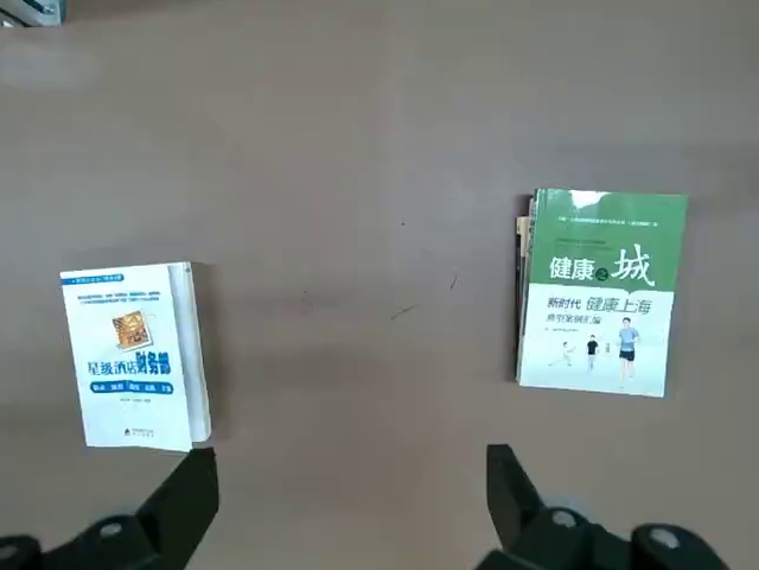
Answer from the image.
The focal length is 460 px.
width of the green-and-white book?
[A] 32.5 centimetres
[B] 18.1 centimetres
[C] 10.1 centimetres
B
Guess how far the green-and-white book is from the lens.
[A] 197.0 centimetres
[B] 54.4 centimetres
[C] 374.8 centimetres
[D] 103.6 centimetres
B
